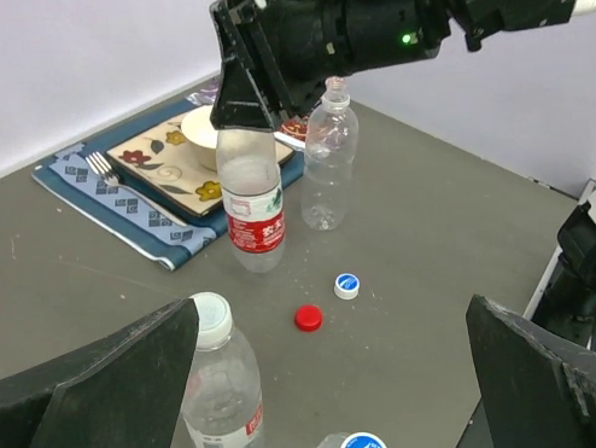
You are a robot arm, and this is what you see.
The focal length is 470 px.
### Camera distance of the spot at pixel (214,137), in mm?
689 millimeters

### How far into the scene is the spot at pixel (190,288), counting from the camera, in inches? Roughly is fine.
23 inches

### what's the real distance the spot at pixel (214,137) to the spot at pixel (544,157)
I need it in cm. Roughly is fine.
57 centimeters

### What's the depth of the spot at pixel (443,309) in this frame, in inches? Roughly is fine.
23 inches

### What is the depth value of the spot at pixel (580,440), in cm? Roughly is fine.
8 centimeters

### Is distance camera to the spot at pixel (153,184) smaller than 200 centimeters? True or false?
true

